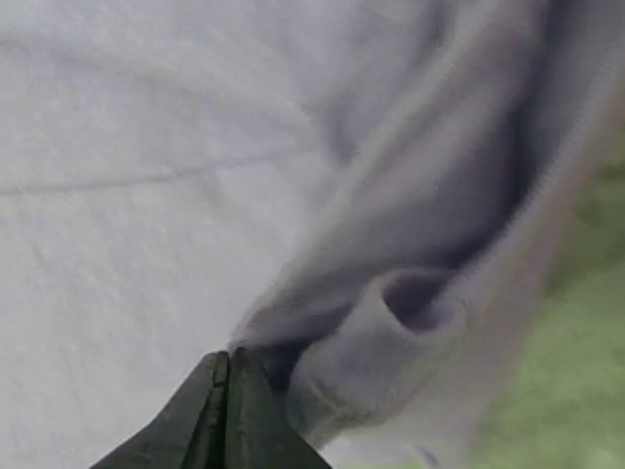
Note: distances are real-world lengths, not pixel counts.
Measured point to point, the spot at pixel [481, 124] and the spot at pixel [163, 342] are 9.9 cm apart.
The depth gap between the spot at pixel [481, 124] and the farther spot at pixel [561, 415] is 2.8 cm.
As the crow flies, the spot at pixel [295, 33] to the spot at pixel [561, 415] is 11.0 cm.
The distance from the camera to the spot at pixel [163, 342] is 20.9 cm.
